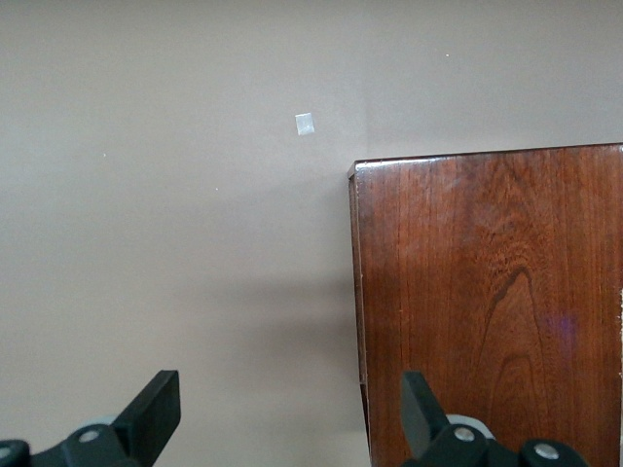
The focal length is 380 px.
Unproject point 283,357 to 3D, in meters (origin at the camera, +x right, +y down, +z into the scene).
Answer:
(-0.049, 0.192, 0.605)

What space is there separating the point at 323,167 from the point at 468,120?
22.3cm

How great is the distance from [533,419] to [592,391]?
6.4 cm

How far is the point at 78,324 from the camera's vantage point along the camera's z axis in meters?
0.612

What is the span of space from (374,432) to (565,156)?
332 mm

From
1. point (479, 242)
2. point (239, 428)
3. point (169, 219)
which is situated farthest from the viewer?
point (239, 428)

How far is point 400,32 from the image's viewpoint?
53.9 cm

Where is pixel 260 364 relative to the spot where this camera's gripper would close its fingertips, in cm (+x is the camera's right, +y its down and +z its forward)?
(-7.7, 14.2, 44.3)

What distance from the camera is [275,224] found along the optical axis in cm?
57.9

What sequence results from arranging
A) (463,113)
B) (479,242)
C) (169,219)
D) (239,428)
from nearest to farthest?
1. (479,242)
2. (463,113)
3. (169,219)
4. (239,428)

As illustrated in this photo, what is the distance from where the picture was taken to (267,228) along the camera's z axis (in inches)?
22.85

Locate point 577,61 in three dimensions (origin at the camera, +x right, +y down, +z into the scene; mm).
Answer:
(376, -251, 534)

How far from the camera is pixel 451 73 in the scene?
1.782 ft

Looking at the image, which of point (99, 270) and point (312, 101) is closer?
point (312, 101)

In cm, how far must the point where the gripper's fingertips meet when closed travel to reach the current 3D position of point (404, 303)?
23.2

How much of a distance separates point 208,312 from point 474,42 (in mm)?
568

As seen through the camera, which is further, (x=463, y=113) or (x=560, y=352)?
(x=463, y=113)

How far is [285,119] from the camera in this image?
560mm

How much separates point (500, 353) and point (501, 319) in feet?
0.117

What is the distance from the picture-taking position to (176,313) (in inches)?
23.73

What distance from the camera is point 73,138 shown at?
575mm

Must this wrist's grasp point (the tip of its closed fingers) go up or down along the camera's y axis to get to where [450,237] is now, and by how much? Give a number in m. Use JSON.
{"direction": "up", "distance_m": 0.062}

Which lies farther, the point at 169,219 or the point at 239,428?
the point at 239,428

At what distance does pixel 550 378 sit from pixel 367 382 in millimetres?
185

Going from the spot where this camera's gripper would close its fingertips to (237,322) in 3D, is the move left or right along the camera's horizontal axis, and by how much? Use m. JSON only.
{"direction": "left", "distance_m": 0.113}

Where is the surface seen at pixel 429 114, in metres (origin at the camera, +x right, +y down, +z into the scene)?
(0.169, -0.181, 0.551)

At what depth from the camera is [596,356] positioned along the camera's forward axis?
14.74 inches
